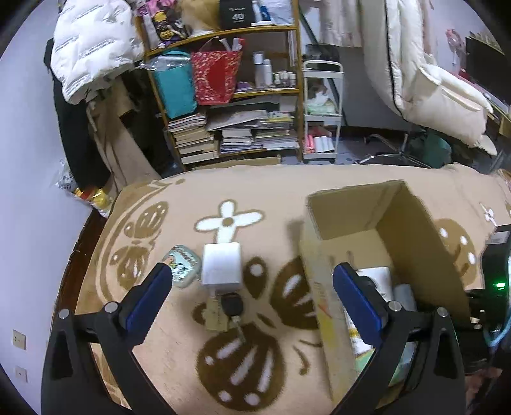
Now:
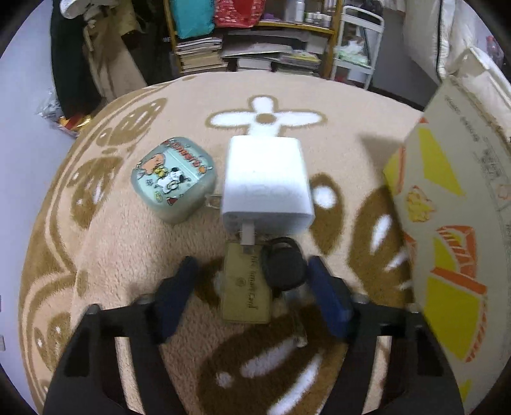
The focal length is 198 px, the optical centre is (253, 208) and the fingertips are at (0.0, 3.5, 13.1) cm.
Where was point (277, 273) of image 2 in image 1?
[228, 308]
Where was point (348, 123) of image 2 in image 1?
[279, 215]
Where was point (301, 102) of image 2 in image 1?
[250, 203]
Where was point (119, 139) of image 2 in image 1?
[142, 233]
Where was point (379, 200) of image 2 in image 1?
[292, 266]
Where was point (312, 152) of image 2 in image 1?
[252, 243]
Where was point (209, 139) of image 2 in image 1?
[196, 240]
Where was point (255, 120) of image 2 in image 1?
[221, 224]
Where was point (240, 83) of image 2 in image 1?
[214, 188]
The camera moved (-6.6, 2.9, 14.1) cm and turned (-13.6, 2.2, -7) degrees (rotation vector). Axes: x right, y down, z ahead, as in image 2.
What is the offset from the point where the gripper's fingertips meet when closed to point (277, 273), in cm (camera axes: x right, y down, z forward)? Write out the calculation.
In image 1: (228, 308)
Lens distortion: too large to triangulate
Depth ≈ 10.8 cm
Right of the camera ≈ 1.4 cm
Down from the camera ≈ 3.7 cm
From the fingertips = (right, down, depth) − fingertips = (1.4, 3.7, 10.8) − (0.0, 3.5, 13.1) = (1.4, 0.2, -2.3) cm
Between the fingers? yes
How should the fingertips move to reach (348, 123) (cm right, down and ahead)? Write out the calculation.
In image 1: (279, 215)
Lens distortion: too large to triangulate
Depth ≈ 18.2 cm
Right of the camera ≈ 10.3 cm
Down from the camera ≈ -9.2 cm
From the fingertips = (right, down, depth) − fingertips = (10.3, -9.2, 18.2) − (0.0, 3.5, 13.1) = (10.3, -12.7, 5.1) cm
Between the fingers? no
